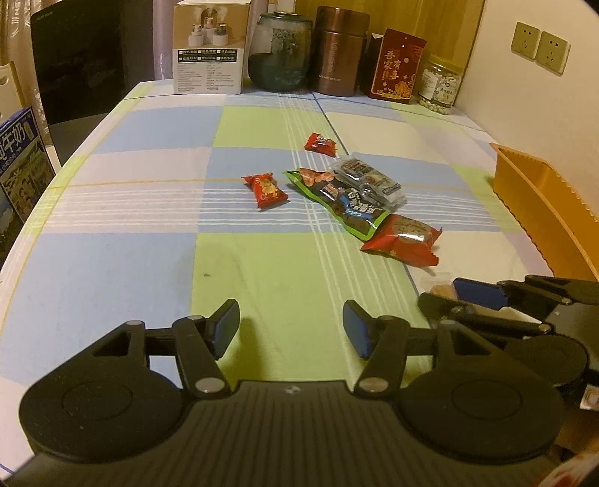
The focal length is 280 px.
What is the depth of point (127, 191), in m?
0.251
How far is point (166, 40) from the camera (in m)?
1.036
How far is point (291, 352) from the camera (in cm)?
16.7
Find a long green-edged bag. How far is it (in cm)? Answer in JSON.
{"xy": [337, 200], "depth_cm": 25.6}
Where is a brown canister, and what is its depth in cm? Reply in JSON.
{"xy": [339, 53], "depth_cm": 46.2}
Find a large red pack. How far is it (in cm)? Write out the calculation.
Position in the image: (404, 240)
Edges: (398, 260), (411, 218)
Apparent size = sqrt((411 - 398)**2 + (260 - 218)**2) = 44 px
Physical size ~ 3.7 cm
Distance = focal length * physical size / apparent size = 280 * 3.7 / 44 = 23.5 cm
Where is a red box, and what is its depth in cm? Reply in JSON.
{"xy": [397, 64], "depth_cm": 48.7}
